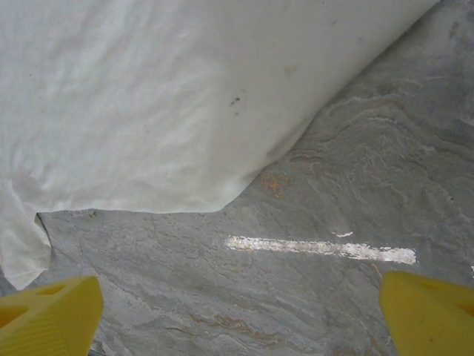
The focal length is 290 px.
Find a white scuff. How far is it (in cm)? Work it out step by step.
Position in the image: (358, 251)
Opposite edges: (227, 241), (416, 256)
Size in pixels = √((416 - 227)² + (256 - 241)²) = 190 px
Real size ≈ 10.7 cm
Distance = focal length · real size / size in pixels = 290 · 10.7 / 190 = 16.3 cm
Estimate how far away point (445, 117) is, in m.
0.118
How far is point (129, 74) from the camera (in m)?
0.192
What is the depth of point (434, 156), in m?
0.124
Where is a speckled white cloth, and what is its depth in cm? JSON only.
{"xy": [152, 105], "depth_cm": 18.9}
